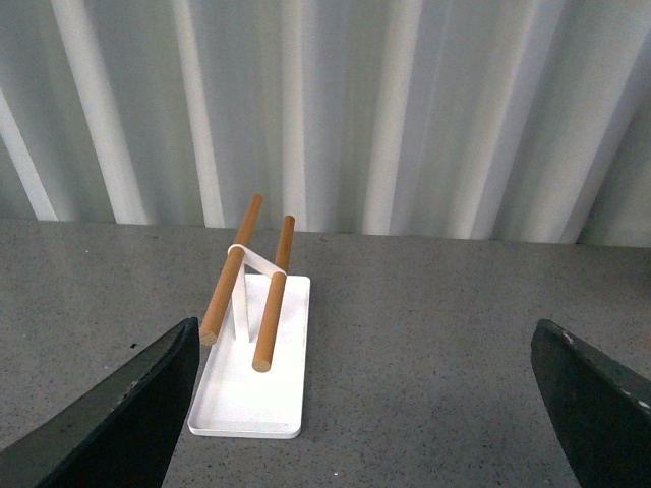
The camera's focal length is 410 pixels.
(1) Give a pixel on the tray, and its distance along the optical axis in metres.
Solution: (249,392), 0.423 metres
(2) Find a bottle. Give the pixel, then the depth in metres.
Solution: no bottle in this image
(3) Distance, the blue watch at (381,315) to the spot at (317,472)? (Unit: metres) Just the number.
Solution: not in this picture
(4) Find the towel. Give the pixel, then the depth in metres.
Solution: can't see any towel
